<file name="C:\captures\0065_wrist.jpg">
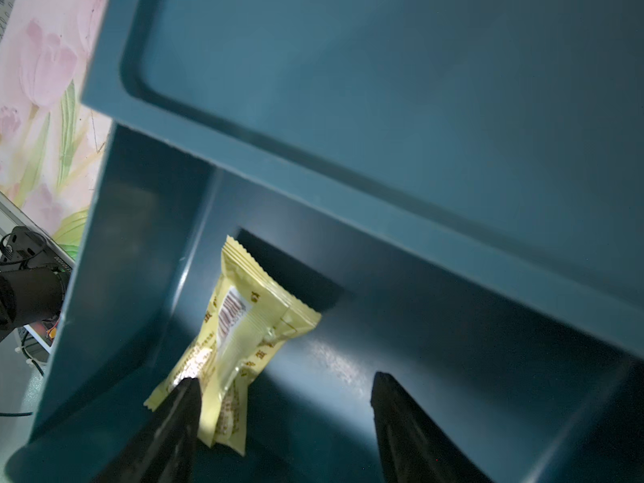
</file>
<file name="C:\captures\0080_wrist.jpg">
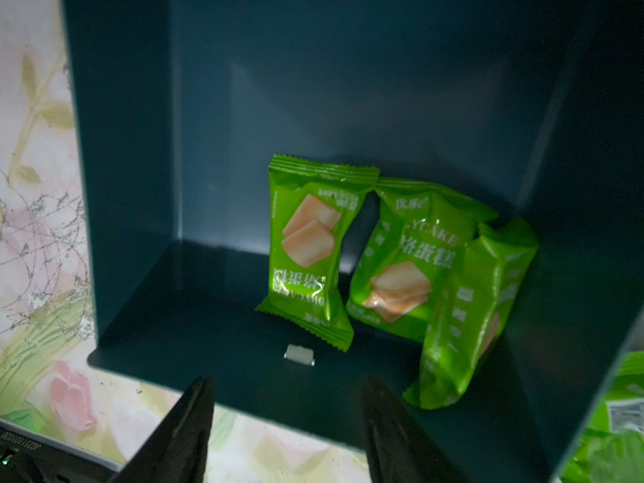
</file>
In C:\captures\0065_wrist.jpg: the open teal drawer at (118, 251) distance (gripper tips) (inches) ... 3
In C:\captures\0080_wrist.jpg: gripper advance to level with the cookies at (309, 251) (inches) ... 2
